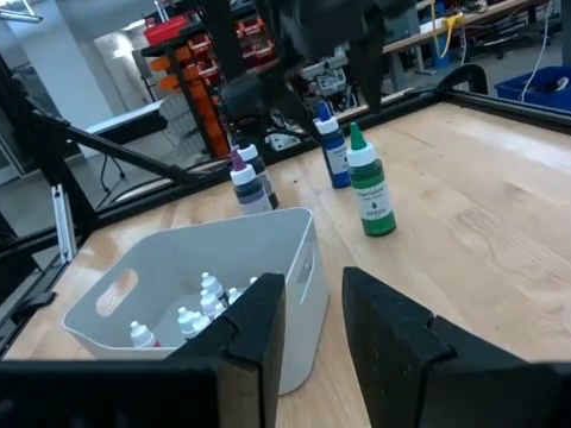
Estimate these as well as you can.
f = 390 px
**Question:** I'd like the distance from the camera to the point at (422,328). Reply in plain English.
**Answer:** Around 7.0 cm.

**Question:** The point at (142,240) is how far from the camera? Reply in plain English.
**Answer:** Estimated at 39.4 cm.

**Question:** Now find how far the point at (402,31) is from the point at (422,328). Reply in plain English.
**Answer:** Around 236.0 cm.

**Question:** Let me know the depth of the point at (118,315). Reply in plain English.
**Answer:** The point at (118,315) sits about 35.2 cm away.

